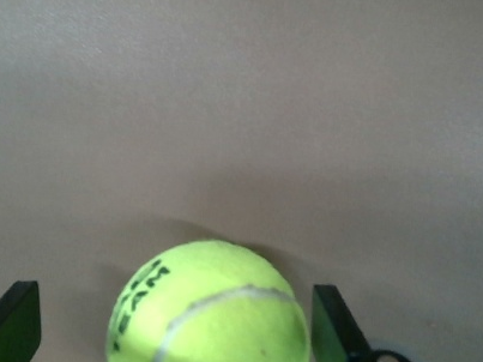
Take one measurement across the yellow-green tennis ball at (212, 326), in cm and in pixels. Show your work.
Real span ≈ 6.2 cm
Edge pixels: (109, 326), (306, 326)
Apparent span = 306 - 109 = 197 px
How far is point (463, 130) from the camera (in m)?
0.17
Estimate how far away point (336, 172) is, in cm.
17.4
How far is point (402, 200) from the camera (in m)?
0.17
